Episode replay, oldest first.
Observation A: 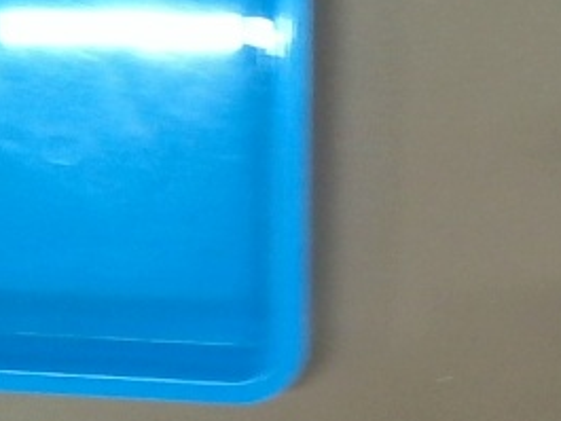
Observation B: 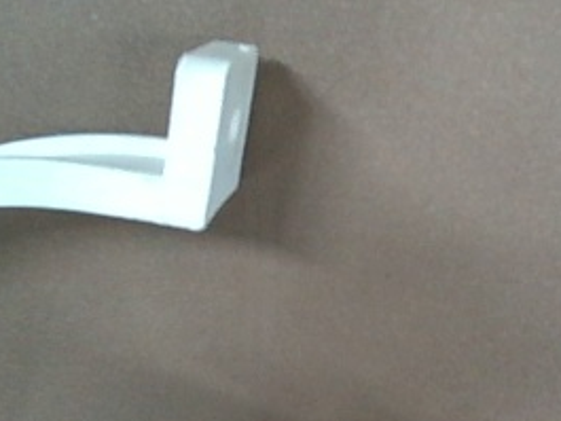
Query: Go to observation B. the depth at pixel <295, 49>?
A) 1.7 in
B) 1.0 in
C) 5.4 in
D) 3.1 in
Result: C) 5.4 in
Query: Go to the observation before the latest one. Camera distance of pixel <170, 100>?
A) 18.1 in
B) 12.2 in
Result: A) 18.1 in
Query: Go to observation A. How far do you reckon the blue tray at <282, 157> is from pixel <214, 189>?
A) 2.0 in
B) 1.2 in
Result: A) 2.0 in
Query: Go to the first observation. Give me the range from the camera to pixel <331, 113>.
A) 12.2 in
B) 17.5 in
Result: B) 17.5 in
